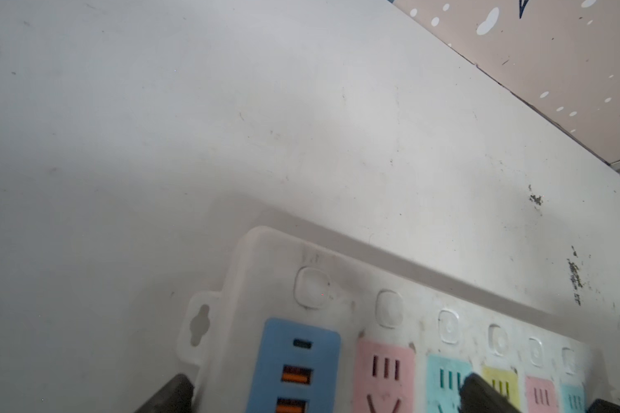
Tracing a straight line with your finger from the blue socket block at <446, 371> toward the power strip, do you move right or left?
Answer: Left.
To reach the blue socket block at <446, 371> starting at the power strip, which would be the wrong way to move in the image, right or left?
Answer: Left.
